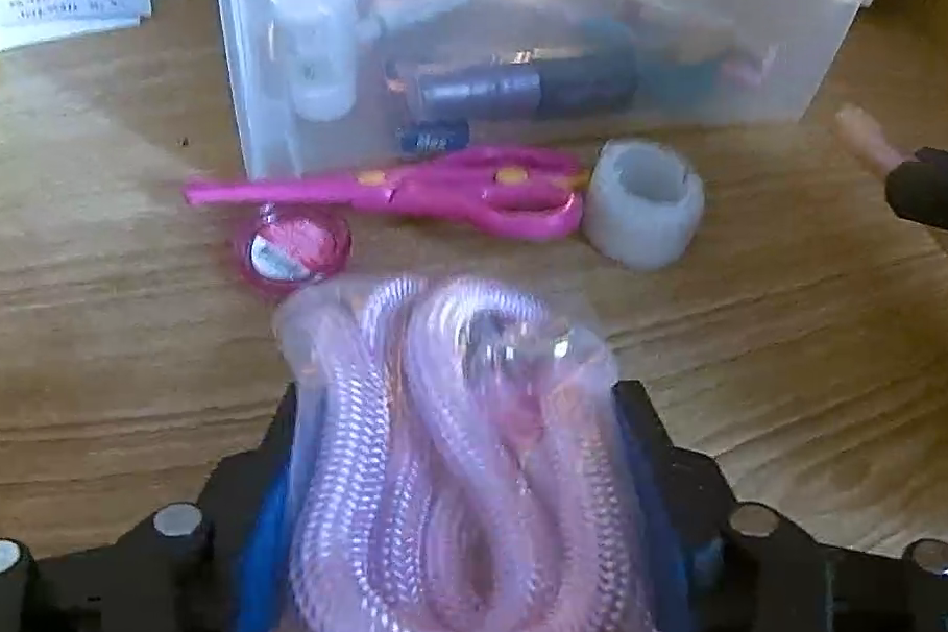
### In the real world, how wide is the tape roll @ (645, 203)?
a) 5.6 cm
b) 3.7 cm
b

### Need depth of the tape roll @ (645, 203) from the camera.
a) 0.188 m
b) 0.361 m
a

